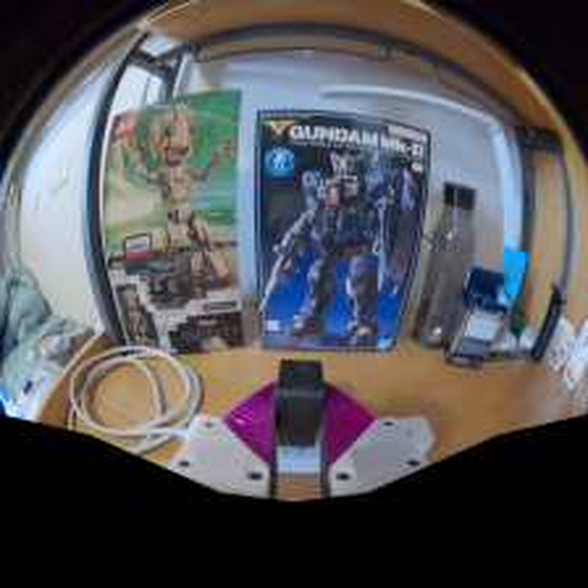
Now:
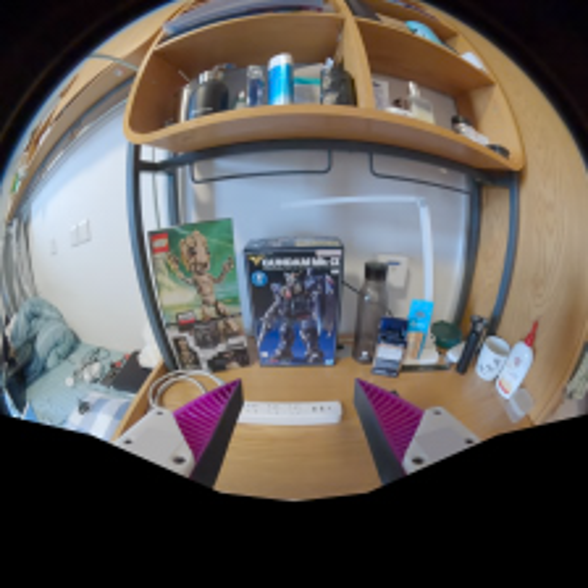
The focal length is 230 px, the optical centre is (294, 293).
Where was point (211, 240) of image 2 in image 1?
[202, 114]
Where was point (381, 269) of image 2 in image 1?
[470, 191]
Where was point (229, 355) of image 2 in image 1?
[209, 324]
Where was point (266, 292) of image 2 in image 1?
[291, 192]
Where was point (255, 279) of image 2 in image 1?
[273, 164]
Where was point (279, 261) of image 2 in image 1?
[322, 132]
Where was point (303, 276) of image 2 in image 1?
[364, 166]
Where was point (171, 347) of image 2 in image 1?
[116, 304]
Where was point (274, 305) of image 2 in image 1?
[304, 219]
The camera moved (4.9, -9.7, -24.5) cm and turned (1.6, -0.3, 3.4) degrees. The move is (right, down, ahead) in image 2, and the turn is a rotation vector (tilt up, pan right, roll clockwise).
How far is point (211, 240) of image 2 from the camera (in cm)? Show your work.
In image 1: (202, 114)
Lens distortion: too large to triangulate
Depth by eye ~ 45.1 cm
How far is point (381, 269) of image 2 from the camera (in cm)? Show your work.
In image 1: (470, 191)
Lens distortion: too large to triangulate
Depth by eye ~ 46.9 cm
